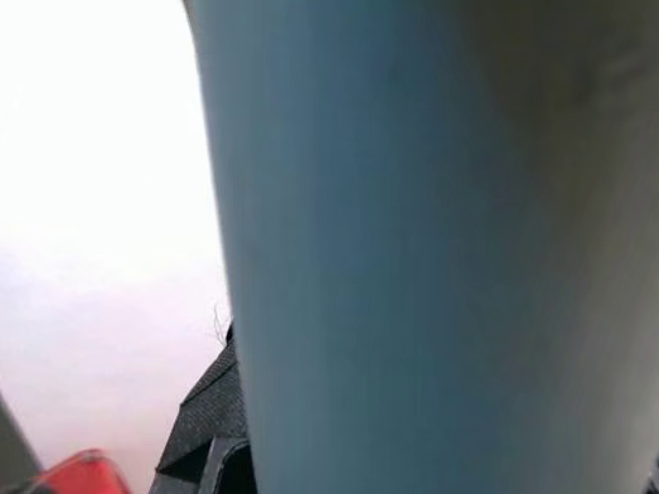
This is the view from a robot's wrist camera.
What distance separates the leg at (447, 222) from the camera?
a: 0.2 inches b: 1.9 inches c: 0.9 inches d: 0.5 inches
b: 1.9 inches
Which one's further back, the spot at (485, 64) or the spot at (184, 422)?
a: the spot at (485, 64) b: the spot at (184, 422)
b: the spot at (184, 422)
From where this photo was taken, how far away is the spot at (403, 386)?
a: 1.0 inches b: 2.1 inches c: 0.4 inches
b: 2.1 inches
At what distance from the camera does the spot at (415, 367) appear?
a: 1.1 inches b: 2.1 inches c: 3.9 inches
b: 2.1 inches
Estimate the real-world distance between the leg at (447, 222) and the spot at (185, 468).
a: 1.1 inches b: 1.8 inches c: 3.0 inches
b: 1.8 inches
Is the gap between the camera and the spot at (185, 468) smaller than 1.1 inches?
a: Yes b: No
b: No
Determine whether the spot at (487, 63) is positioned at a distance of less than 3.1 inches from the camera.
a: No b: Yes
b: Yes
